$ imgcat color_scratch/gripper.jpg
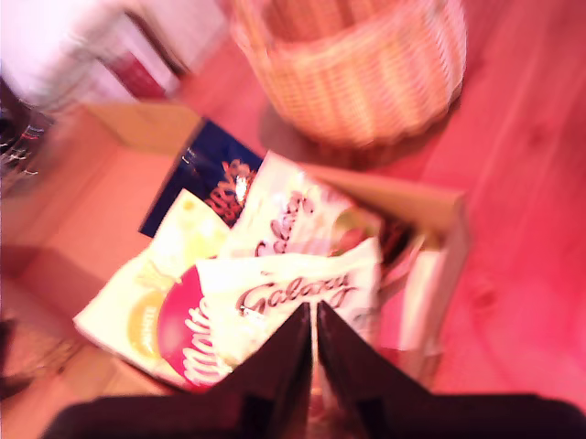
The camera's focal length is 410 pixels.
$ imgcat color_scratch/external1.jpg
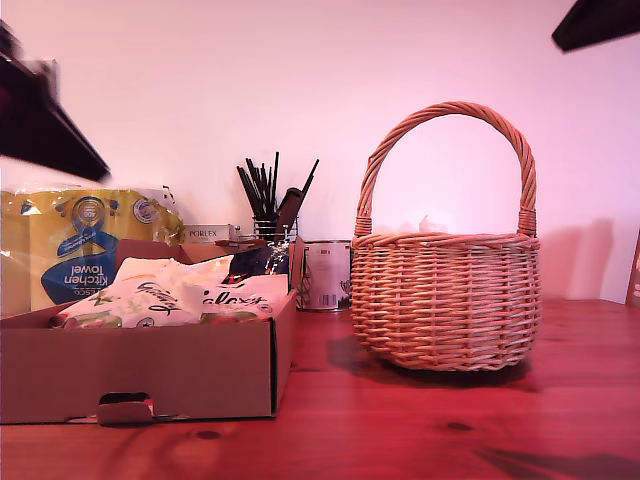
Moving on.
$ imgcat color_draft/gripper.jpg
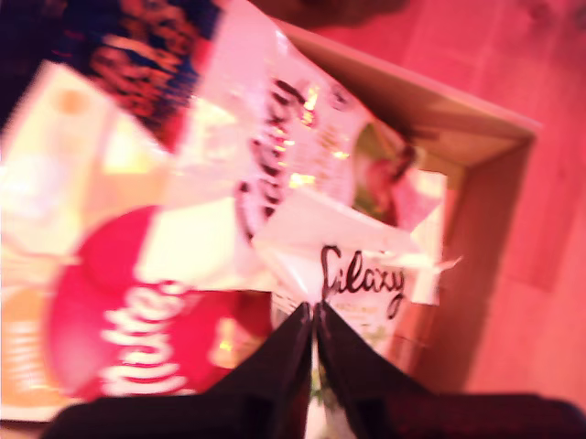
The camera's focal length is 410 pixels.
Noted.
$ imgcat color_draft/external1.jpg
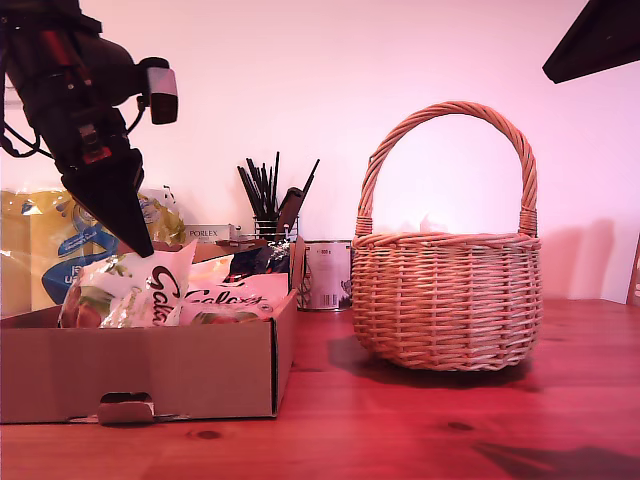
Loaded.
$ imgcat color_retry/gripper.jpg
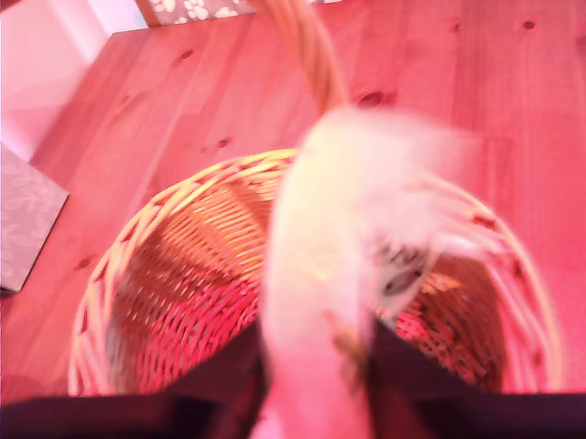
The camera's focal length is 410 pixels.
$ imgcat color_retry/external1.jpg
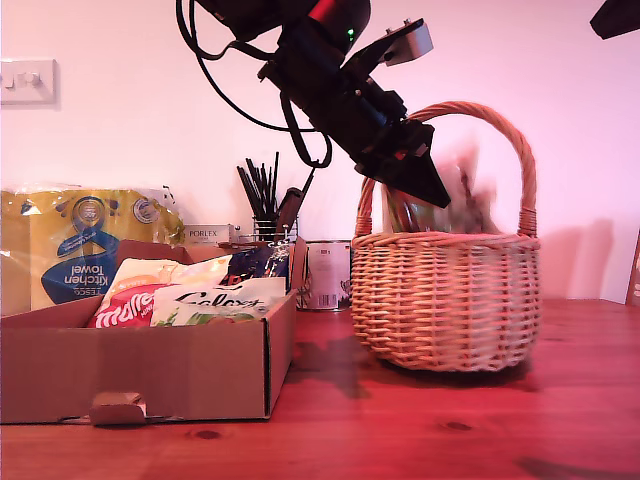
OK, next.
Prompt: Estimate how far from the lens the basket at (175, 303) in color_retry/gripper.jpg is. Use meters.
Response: 0.260 meters.

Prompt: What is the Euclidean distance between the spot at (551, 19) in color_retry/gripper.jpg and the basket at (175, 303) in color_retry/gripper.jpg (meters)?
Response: 0.390 meters.

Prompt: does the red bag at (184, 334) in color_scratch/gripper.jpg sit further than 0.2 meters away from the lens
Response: Yes.

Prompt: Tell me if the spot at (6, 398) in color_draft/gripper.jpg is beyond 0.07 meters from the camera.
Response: Yes.

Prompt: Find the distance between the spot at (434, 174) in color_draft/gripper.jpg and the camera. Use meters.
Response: 0.253 meters.

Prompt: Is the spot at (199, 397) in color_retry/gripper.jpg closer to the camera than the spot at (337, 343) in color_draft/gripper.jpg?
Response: Yes.

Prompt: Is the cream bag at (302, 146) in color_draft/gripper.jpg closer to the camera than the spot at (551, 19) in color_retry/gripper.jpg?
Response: Yes.

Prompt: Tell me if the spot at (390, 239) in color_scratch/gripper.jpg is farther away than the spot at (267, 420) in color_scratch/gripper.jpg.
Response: Yes.

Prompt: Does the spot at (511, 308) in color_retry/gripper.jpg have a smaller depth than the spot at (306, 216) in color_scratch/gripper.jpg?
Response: Yes.

